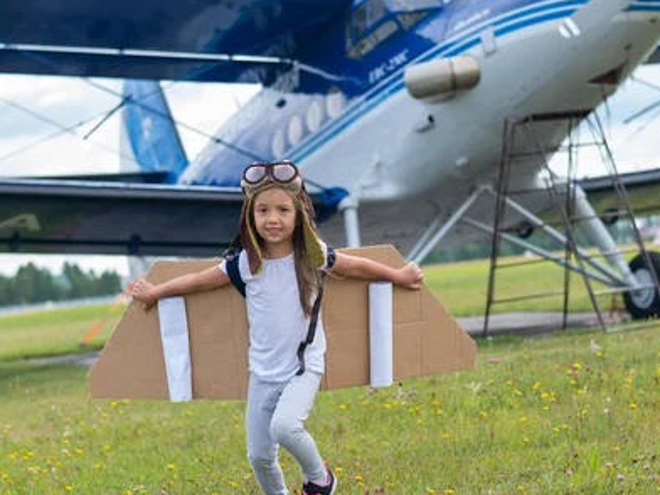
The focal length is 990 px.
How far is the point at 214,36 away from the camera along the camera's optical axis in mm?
12527

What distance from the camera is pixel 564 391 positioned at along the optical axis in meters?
6.01

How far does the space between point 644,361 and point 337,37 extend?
20.4 ft

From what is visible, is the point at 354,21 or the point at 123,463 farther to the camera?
the point at 354,21

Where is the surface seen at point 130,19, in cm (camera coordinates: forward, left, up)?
(1201, 241, 276)

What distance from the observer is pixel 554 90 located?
9.55m

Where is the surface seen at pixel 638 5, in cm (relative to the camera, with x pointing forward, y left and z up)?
(877, -275, 215)

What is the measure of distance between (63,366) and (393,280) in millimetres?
11082

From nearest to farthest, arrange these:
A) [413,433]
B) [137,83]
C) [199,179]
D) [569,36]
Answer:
1. [413,433]
2. [569,36]
3. [199,179]
4. [137,83]

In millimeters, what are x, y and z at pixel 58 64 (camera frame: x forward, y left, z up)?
(12956, 3543, 2381)

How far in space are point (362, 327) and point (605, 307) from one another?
1322cm

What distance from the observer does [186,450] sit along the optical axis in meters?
5.74

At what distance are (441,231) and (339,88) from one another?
2.11 meters

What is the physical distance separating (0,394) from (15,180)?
2.45 metres

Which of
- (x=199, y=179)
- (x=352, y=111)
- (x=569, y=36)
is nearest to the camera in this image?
(x=569, y=36)

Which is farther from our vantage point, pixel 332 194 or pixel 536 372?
pixel 332 194

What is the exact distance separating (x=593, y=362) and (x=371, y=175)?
15.1 ft

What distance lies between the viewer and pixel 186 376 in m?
4.03

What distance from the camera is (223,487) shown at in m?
4.74

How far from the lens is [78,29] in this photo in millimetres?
12132

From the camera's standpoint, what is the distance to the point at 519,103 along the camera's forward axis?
9.69 m

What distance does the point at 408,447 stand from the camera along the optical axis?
16.9ft

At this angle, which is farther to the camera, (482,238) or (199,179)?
(199,179)
